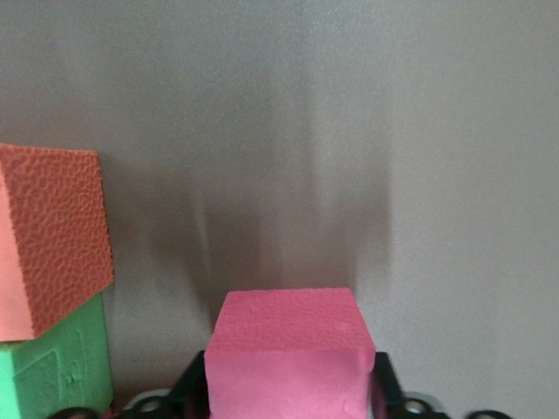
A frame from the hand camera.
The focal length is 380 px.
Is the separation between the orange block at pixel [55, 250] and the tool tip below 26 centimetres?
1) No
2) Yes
2) Yes
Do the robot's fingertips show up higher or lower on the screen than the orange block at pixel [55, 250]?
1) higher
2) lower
2) lower
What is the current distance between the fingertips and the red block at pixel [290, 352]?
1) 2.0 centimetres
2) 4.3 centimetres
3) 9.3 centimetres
2) 4.3 centimetres
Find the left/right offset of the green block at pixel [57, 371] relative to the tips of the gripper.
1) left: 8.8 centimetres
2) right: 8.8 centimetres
1) left: 8.8 centimetres
